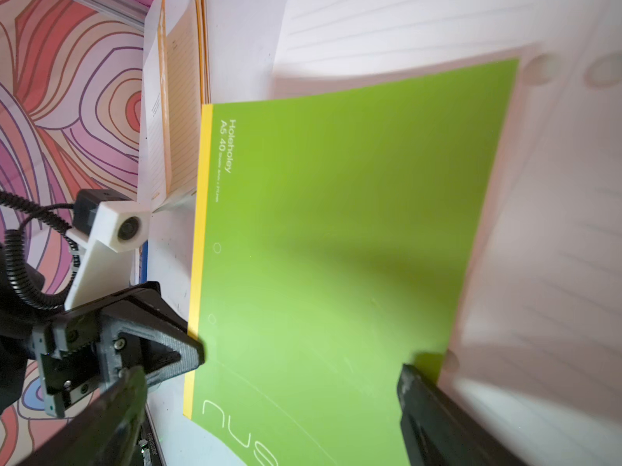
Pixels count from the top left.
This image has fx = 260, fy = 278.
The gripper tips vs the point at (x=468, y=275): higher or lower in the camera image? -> lower
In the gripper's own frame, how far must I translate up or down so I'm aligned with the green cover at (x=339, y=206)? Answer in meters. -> up: 0.044 m
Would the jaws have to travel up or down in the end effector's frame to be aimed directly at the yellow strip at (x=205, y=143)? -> up
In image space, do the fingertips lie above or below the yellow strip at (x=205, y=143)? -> below
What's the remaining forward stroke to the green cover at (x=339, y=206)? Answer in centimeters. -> 5.1 cm
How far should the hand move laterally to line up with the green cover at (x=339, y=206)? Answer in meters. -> right: 0.028 m
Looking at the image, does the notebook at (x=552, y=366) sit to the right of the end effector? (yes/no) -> yes
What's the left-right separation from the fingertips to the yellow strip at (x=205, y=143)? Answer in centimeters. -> left: 4.8 cm
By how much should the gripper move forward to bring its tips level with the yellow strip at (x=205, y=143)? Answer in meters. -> 0.113 m
